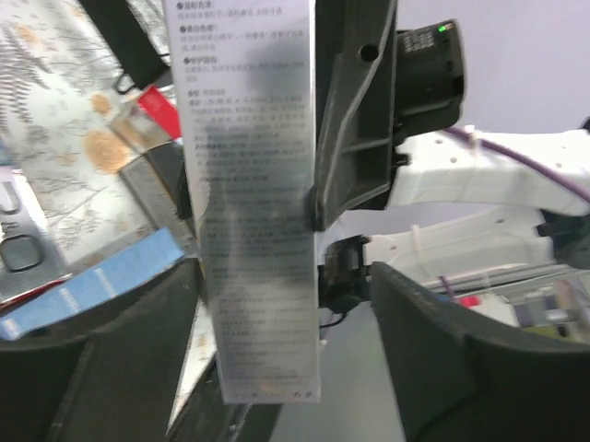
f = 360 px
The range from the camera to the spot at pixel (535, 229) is 36.5cm.
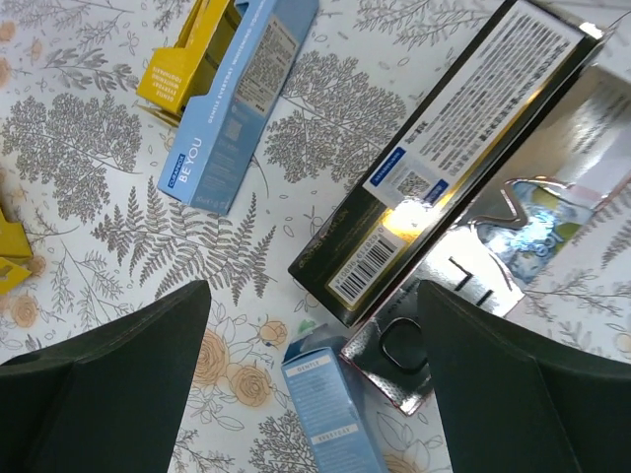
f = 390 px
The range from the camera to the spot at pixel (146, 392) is 9.7cm.
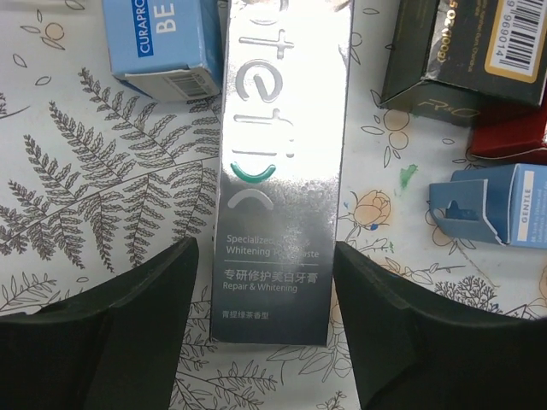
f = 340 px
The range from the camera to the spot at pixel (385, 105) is 15.3cm.
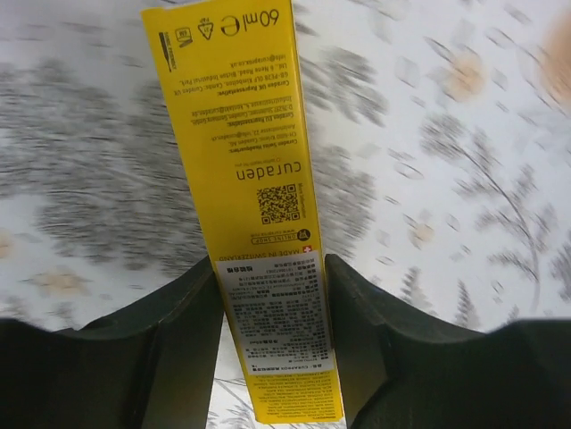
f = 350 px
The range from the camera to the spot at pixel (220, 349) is 17.3cm.
